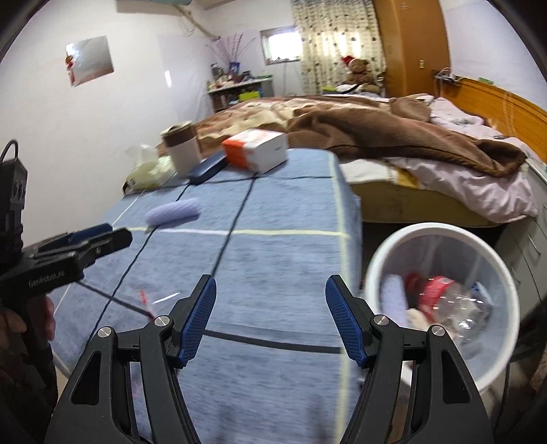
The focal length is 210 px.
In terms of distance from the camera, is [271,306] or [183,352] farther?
[271,306]

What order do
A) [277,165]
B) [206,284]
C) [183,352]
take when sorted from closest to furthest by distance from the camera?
[183,352] → [206,284] → [277,165]

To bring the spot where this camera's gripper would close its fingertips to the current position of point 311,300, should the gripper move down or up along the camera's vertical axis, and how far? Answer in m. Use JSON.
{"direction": "down", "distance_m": 0.039}

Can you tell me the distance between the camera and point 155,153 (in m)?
0.480

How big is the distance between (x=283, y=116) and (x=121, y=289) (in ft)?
3.223

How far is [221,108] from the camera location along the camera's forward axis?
7.533 feet

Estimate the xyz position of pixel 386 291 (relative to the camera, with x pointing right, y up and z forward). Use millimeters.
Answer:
(144, -79, 219)

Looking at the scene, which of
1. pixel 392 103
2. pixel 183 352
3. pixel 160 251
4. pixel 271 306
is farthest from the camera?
pixel 392 103

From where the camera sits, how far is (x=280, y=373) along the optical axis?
0.153 m

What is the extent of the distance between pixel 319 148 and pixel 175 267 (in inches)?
22.85

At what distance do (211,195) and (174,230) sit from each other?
4.16 inches

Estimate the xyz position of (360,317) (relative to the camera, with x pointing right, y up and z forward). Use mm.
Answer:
(38, -38, 76)

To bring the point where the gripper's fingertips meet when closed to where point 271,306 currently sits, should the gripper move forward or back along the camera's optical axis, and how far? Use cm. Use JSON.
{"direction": "forward", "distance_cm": 7.9}

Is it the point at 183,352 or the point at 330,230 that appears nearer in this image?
the point at 183,352

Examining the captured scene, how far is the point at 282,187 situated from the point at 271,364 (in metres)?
0.288

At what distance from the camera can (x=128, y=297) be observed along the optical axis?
24.0cm

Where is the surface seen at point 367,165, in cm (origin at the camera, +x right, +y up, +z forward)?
(32.0, 20.0, 61.2)

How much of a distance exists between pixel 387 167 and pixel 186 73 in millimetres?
2240

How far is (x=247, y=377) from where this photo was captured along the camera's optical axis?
15.3 cm

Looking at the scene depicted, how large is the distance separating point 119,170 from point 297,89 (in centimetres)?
223.0

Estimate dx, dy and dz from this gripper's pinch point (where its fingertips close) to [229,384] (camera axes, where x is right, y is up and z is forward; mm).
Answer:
(-37, -106, 19)

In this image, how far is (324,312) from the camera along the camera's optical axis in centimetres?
19.2

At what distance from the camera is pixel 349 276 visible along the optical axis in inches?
8.62

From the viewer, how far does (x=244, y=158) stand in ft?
1.447

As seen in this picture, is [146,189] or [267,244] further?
[146,189]

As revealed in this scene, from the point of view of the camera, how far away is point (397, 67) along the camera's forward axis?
1.291m

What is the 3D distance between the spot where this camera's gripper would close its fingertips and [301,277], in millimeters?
109
